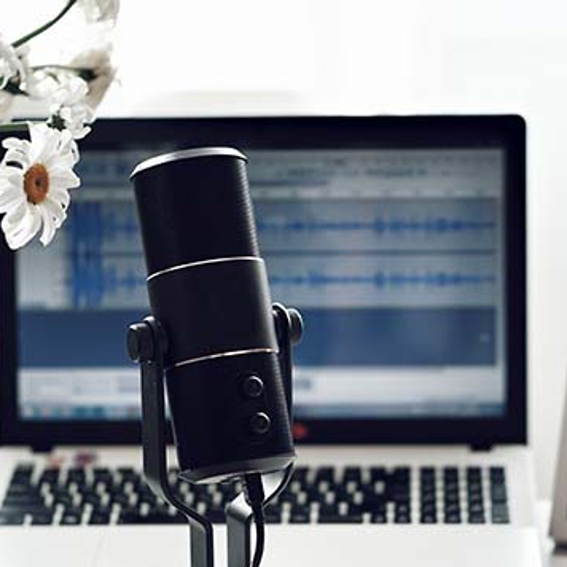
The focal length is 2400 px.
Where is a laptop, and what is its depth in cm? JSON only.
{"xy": [359, 373], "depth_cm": 162.8}
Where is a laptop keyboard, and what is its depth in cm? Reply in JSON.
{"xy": [292, 505], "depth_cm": 153.7}
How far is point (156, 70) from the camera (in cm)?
168.6
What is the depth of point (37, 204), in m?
1.30
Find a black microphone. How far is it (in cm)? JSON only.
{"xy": [214, 414], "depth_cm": 128.9}
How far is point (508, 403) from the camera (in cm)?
161.1
